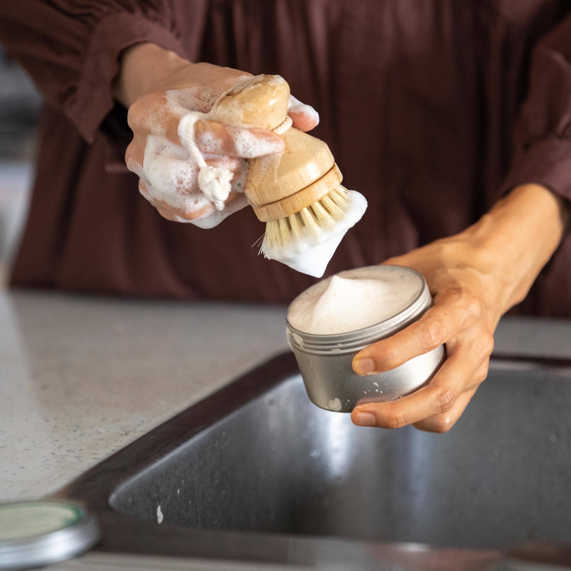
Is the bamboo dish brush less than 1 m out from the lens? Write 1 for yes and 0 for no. 1
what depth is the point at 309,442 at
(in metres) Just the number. 0.742
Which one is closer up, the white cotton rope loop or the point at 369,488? white cotton rope loop
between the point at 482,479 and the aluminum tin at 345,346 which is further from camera point at 482,479
